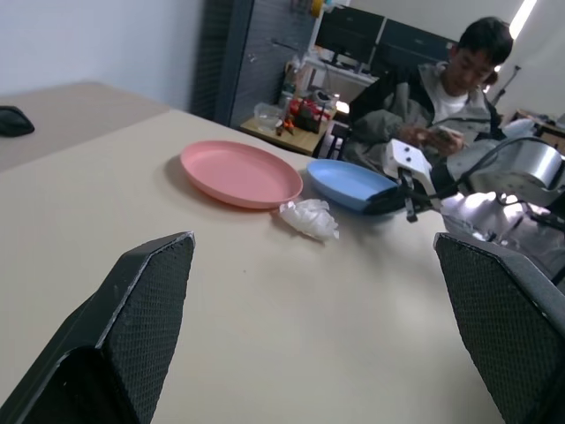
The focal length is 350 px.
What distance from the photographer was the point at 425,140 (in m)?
0.974

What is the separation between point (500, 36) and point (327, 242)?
938 mm

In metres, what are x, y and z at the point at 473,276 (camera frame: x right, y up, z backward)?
(0.045, -0.015, -0.081)

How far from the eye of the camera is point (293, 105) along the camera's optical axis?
1.493 m

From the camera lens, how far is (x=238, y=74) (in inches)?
42.04

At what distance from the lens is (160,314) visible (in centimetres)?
7.8

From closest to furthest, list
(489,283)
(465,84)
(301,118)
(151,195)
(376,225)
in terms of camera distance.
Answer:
(489,283)
(151,195)
(376,225)
(465,84)
(301,118)

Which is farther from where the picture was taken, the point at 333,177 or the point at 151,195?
the point at 333,177

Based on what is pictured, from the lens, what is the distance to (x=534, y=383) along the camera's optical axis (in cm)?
6.2

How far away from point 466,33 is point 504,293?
122.9 centimetres

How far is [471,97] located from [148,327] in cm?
136.8

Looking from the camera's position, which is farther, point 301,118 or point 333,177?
point 301,118

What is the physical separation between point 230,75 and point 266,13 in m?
0.234

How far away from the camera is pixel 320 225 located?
457 mm

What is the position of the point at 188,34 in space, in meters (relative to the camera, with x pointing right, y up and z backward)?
(-0.282, 0.543, -1.041)

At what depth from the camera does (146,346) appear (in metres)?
0.070

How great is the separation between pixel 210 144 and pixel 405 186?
0.323 metres

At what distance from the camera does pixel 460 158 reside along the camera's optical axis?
18.39 inches

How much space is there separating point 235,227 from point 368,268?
0.579 feet

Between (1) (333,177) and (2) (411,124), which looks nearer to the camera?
(1) (333,177)

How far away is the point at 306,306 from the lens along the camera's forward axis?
1.156 feet

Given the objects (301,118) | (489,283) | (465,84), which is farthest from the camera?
(301,118)

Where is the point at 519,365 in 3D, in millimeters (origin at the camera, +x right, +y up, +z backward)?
(45, -29, -66)
